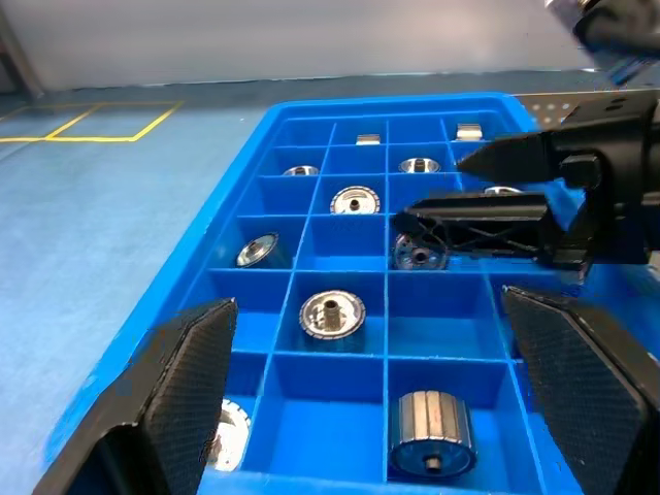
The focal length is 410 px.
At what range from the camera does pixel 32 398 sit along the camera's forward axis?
234 millimetres

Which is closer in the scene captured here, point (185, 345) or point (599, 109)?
point (185, 345)

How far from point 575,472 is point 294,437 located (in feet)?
0.448

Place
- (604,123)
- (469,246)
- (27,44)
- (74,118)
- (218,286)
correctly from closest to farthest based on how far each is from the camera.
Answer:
1. (604,123)
2. (469,246)
3. (218,286)
4. (74,118)
5. (27,44)

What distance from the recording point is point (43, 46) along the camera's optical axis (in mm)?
832

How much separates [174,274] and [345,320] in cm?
9.2

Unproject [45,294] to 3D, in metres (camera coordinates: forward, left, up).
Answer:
(0.310, 0.220, -0.033)

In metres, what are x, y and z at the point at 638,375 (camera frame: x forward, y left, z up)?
(0.062, -0.047, -0.019)

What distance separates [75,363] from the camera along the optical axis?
0.252 meters

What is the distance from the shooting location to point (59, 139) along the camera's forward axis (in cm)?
61.2

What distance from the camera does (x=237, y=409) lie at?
0.182 m

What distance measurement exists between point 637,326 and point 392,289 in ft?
0.373

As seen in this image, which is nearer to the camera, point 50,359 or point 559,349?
point 559,349

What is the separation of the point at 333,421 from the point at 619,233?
0.495 ft

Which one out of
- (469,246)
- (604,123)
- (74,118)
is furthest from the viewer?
(74,118)

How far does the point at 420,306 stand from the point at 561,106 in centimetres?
37.1

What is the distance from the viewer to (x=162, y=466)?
0.207 ft

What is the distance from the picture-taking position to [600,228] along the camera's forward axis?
6.77 inches

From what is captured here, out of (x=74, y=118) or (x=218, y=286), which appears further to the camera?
(x=74, y=118)

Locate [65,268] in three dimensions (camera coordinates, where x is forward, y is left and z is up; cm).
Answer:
(33.6, 22.2, -1.5)

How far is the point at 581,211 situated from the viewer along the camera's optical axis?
18.1 centimetres

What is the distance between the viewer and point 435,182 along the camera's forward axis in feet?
1.039

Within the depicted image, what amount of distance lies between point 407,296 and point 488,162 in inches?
3.50
